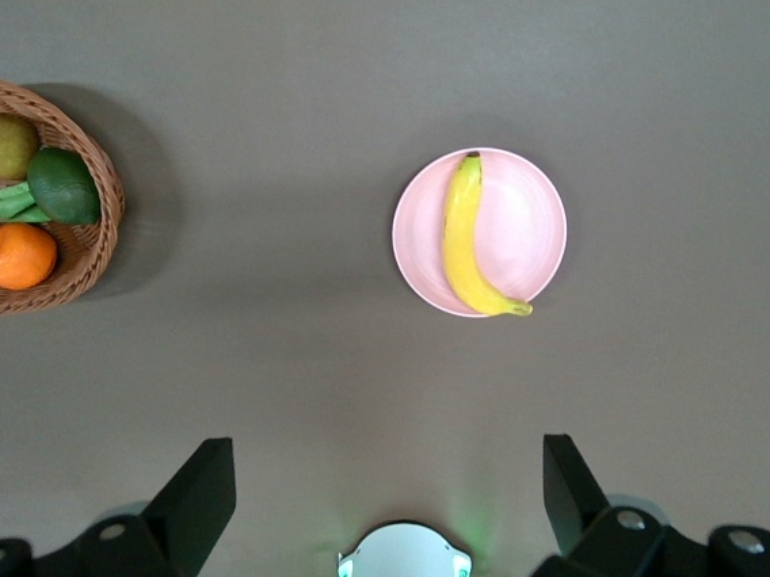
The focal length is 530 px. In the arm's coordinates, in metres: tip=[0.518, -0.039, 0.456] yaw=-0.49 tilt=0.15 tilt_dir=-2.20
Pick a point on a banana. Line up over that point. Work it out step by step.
Banana: at (468, 236)
Where the gripper would land: (418, 205)
Offset right in the image ≈ 0.056 m
Offset up in the image ≈ -0.033 m
Image right, in the arm's axes = (cos(yaw), sin(yaw)) = (cos(-0.49), sin(-0.49)) = (0.882, -0.471)
Image up, in the arm's axes = (-sin(yaw), cos(yaw)) = (0.471, 0.882)
Move = offset right * image right + offset up * image up = 0.056 * (0.882, -0.471) + (-0.033) * (0.471, 0.882) = (0.034, -0.055) m
Target = tip + move = (0.518, -0.039) + (0.034, -0.055) = (0.552, -0.094) m
Length of the move = sqrt(0.034^2 + (-0.055)^2) = 0.065 m
Lined up before moving (within 0.02 m)? 0.065 >= 0.02, so no
